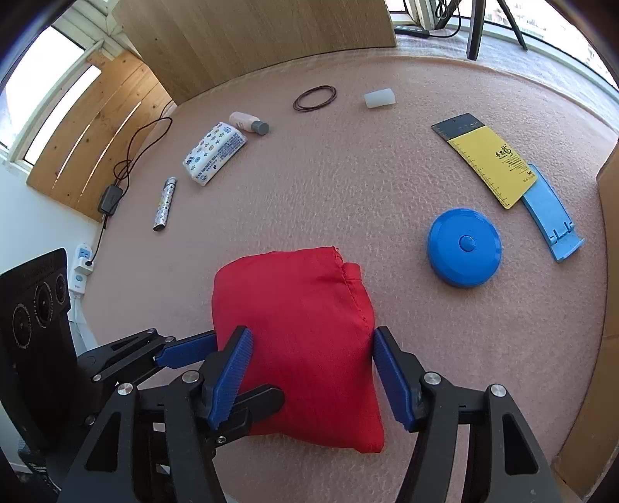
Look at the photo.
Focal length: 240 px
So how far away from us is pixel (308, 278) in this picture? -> 12.5 cm
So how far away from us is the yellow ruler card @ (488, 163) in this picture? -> 13.2 cm
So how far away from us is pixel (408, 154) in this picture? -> 16.5 cm
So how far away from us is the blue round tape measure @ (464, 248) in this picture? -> 11.9 cm
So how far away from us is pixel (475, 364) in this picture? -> 11.0 cm
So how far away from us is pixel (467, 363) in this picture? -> 11.2 cm
